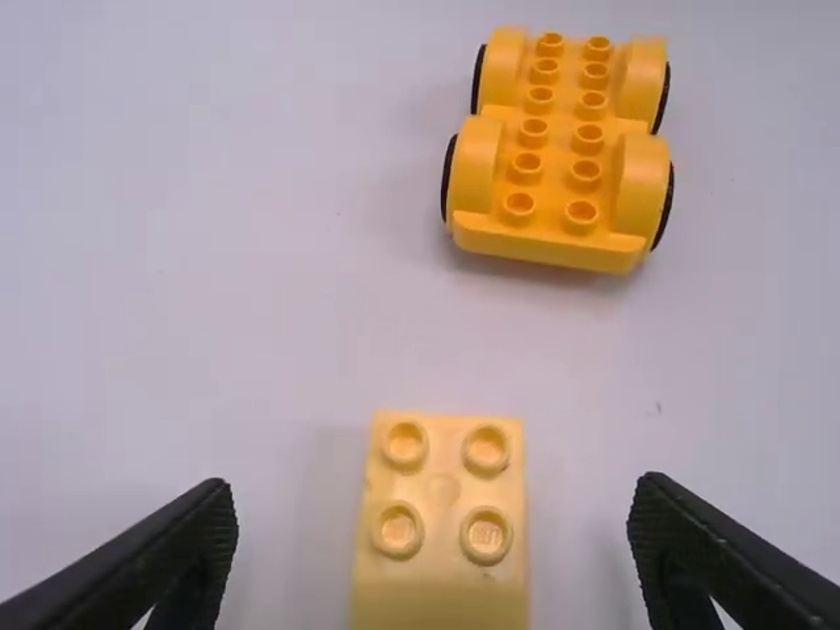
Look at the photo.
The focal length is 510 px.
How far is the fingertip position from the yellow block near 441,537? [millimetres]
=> 6 mm
